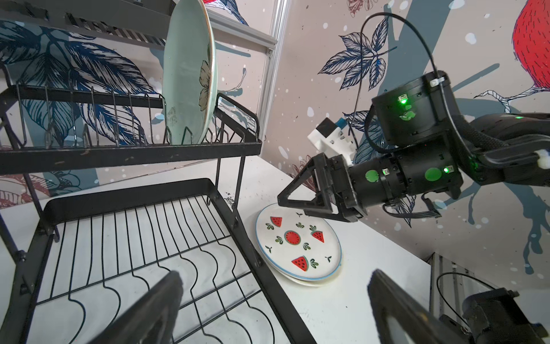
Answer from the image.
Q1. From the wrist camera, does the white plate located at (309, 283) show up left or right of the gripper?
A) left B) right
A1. B)

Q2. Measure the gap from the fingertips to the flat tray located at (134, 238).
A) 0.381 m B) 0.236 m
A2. A)

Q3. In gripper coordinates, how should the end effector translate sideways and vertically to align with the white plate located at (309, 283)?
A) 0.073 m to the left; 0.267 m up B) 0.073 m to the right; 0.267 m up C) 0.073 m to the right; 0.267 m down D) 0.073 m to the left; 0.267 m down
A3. C)

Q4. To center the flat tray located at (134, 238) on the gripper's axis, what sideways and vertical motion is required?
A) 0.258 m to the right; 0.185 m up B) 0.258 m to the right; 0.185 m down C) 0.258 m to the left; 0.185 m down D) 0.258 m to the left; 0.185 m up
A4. C)

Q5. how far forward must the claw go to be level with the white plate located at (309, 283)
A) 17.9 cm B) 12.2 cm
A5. A)

